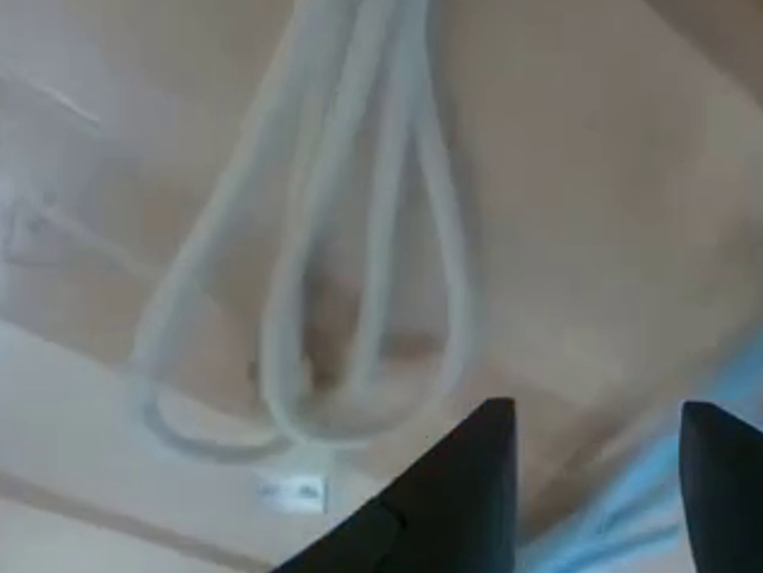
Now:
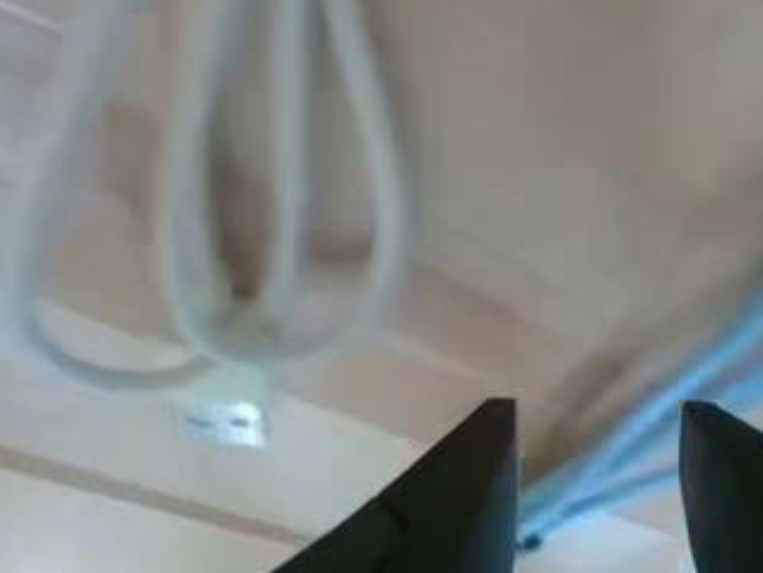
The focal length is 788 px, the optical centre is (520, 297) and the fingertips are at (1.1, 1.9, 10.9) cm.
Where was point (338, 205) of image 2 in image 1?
[411, 308]
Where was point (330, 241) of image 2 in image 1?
[403, 337]
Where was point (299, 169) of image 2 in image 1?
[385, 272]
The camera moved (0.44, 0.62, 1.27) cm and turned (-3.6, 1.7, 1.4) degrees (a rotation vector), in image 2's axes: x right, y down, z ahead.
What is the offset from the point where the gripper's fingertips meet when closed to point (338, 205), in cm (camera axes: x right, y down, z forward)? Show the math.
Match in image 1: (411, 308)
Lens distortion: small
Without the rotation = (411, 308) rotated by (3.6, -1.7, -1.4) degrees = (387, 261)
Disparity in y = 261 − 205 = 56 px
Pixels from centre = 261 − 297 = -36 px
Depth = (focal length × move down − pixels from centre × move ahead) ÷ disparity = (788 × 0.62 − (-36) × 1.27) ÷ 56 = (488.56 − (-45.72)) ÷ 56 = 534.28 ÷ 56 = 9.5 cm
Right of the camera = (x − centre x) × depth ÷ focal length = (338 − 520) × 9.5 ÷ 788 = -2.2 cm
Down from the camera = (y − centre y) × depth ÷ focal length = (205 − 297) × 9.5 ÷ 788 = -1.1 cm
Offset = (right, down, depth) − fingertips = (-2.2, -1.1, 9.5) − (1.1, 1.9, 10.9) = (-3.3, -3.0, -1.4) cm
Is that point where the fingertips would close? no
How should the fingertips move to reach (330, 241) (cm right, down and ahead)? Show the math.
Match in image 1: (403, 337)
Lens distortion: small
Without the rotation = (403, 337) rotated by (3.6, -1.7, -1.4) degrees = (380, 291)
Disparity in x = 380 − 330 = 50 px
Pixels from centre = 380 − 520 = -140 px
Depth = (focal length × move right − pixels from centre × move ahead) ÷ disparity = (788 × 0.44 − (-140) × 1.27) ÷ 50 = (346.72 − (-177.8)) ÷ 50 = 524.52 ÷ 50 = 10.5 cm
Right of the camera = (x − centre x) × depth ÷ focal length = (330 − 520) × 10.5 ÷ 788 = -2.5 cm
Down from the camera = (y − centre y) × depth ÷ focal length = (241 − 297) × 10.5 ÷ 788 = -0.7 cm
Offset = (right, down, depth) − fingertips = (-2.5, -0.7, 10.5) − (1.1, 1.9, 10.9) = (-3.6, -2.6, -0.4) cm
Is that point where the fingertips would close? no
